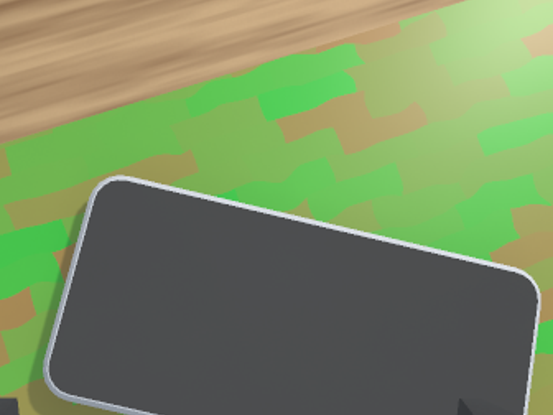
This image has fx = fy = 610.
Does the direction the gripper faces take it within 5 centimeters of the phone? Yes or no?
Yes.
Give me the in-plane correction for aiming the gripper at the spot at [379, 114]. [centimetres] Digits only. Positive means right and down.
+4.8, -3.7
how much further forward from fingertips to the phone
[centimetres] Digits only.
8.1
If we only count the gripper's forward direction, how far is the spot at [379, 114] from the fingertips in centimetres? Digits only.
12.5
